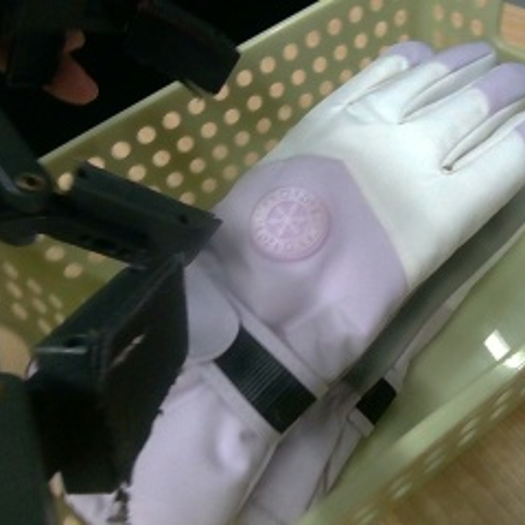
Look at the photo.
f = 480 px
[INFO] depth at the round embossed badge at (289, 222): 18 cm.
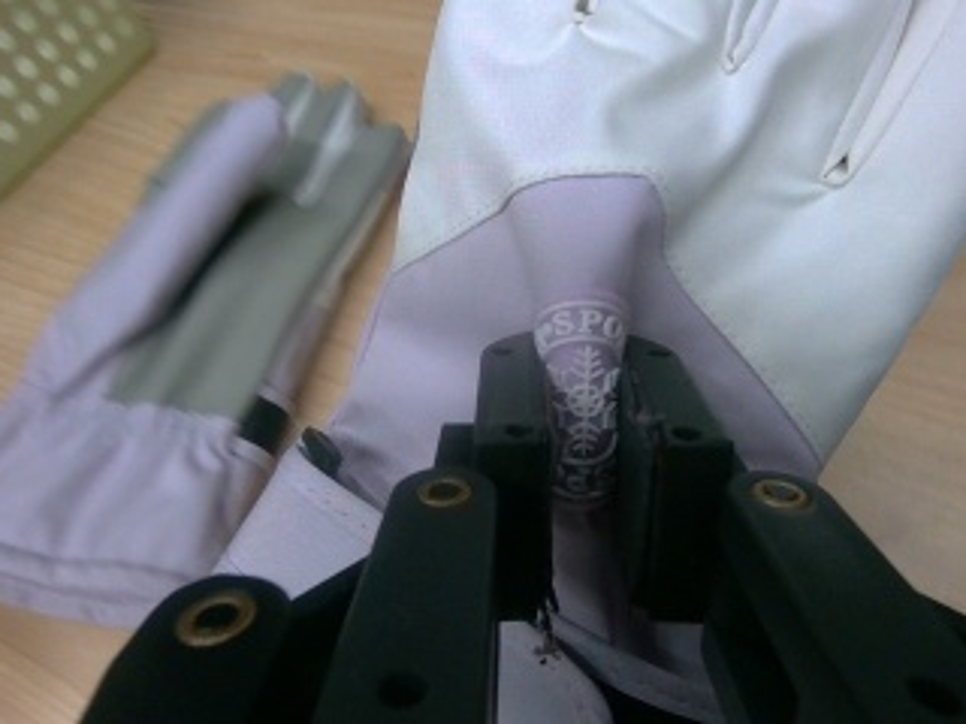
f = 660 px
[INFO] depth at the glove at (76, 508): 20 cm.
